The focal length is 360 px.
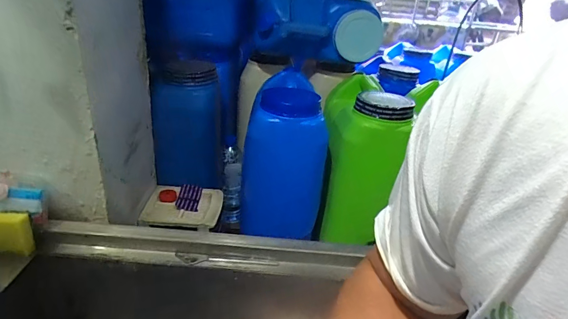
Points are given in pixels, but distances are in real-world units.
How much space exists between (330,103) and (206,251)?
54.7 cm

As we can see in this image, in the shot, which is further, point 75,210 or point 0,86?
point 75,210

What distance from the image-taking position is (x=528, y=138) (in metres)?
0.193

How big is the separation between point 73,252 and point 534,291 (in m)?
0.624

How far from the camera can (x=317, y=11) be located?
90.0cm

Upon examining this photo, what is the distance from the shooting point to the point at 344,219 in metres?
0.931

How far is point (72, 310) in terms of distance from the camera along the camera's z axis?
2.069 feet

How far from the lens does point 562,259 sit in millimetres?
180

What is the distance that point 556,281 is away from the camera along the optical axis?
183 mm

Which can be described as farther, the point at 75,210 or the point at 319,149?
the point at 319,149

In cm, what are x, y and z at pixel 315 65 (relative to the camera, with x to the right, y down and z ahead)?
(10.2, -30.6, 116.5)

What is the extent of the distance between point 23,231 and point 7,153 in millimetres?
130

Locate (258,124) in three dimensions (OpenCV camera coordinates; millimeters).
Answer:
(-51, -70, 704)

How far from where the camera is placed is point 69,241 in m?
0.590

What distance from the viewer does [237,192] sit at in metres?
1.015

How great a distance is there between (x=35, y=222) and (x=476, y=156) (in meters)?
0.644

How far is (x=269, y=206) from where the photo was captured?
86.8 centimetres

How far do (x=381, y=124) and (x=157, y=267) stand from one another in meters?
0.501

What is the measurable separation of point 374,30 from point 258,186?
1.898 feet

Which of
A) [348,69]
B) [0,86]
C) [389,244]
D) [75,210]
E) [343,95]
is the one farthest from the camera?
[348,69]

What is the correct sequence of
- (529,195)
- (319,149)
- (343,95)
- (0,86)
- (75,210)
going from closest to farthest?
(529,195) < (0,86) < (75,210) < (319,149) < (343,95)

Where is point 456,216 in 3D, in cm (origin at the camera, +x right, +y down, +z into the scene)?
(10.9, 3.6, 22.6)

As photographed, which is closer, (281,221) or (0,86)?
(0,86)
